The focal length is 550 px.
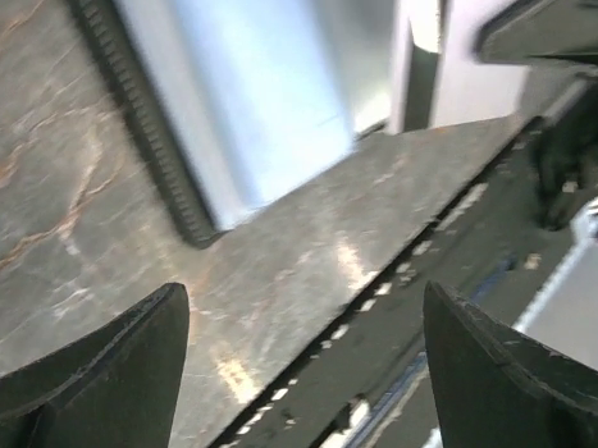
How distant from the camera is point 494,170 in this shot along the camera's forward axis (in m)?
0.327

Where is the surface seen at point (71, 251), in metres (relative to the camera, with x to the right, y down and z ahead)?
(-0.073, 0.009, 0.178)

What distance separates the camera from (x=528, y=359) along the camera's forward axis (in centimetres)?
9.1

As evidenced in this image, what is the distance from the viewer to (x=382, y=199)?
26.7cm

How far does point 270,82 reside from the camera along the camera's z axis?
195 millimetres

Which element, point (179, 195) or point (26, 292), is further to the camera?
point (179, 195)

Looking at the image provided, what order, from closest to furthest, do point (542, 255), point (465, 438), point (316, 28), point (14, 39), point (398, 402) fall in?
point (465, 438) → point (14, 39) → point (316, 28) → point (398, 402) → point (542, 255)

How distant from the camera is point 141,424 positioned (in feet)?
0.353

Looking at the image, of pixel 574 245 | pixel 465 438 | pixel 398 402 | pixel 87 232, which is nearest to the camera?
pixel 465 438

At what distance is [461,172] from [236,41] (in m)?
0.167

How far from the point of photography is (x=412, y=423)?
31.3cm

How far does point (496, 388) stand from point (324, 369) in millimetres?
179

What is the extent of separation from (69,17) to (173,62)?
32 millimetres

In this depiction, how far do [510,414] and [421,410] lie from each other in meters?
0.247

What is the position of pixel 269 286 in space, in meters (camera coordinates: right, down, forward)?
(-0.012, 0.026, 0.233)

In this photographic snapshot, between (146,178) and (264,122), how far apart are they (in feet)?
0.148

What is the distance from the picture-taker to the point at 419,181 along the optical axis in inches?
11.13

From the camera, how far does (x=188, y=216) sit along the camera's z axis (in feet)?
0.646

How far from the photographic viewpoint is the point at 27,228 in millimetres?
168

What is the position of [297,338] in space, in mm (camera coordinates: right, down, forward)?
(-1, 52, 249)

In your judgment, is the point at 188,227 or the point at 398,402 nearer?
the point at 188,227

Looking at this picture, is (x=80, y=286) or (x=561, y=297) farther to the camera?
(x=561, y=297)

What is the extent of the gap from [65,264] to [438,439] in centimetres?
25.3
